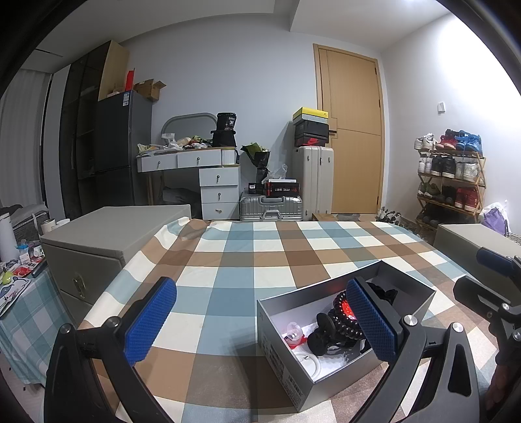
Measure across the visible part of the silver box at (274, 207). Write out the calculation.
Physical size ≈ 47.3 cm
Endpoints: (239, 207), (302, 207)
Apparent size = 302 − 239 = 63 px
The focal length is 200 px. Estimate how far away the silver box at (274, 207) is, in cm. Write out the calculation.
Depth = focal length × physical size ÷ apparent size = 200 × 47.3 ÷ 63 = 150.2 cm
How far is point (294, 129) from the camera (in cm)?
197.1
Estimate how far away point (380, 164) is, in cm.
210.9
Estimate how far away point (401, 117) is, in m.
1.659
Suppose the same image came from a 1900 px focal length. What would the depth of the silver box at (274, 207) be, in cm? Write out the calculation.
Depth = focal length × physical size ÷ apparent size = 1900 × 47.3 ÷ 63 = 1426.5 cm
